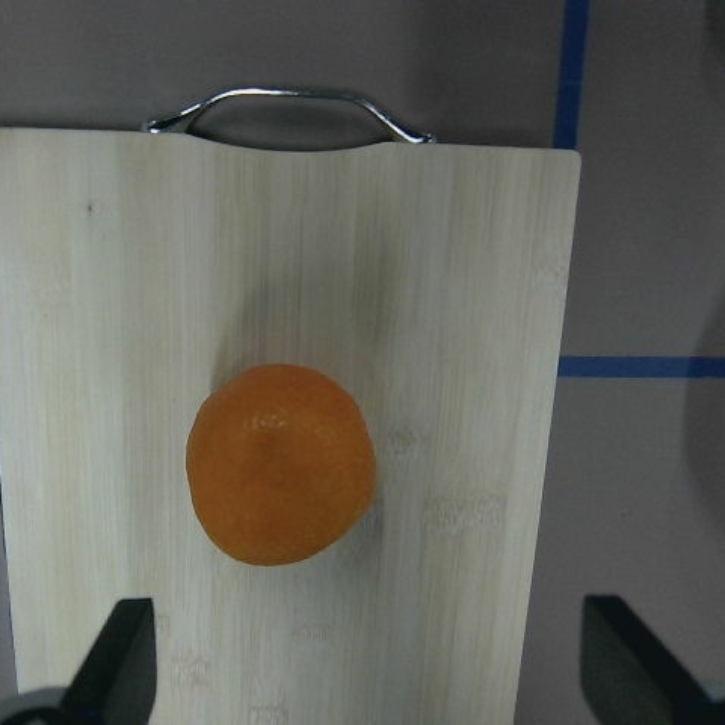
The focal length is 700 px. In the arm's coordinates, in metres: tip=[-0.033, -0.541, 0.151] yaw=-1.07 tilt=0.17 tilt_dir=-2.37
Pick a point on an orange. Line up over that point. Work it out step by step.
Orange: pixel (278, 446)
Where the gripper would land: (335, 481)
Error right in the image ≈ -0.018 m
Error up in the image ≈ 0.012 m
Image right, in the arm's axes = (cos(yaw), sin(yaw)) = (cos(-1.07), sin(-1.07)) = (0.480, -0.877)
Image up, in the arm's axes = (-sin(yaw), cos(yaw)) = (0.877, 0.480)
Move = error right × image right + error up × image up = -0.018 × (0.480, -0.877) + 0.012 × (0.877, 0.480) = (0.002, 0.022) m
Goal = tip + move = (-0.033, -0.541) + (0.002, 0.022) = (-0.031, -0.519) m
Length of the move = √(0.002² + 0.022²) = 0.022 m
Already lined up (within 0.02 m)? 0.022 ≥ 0.02, so no
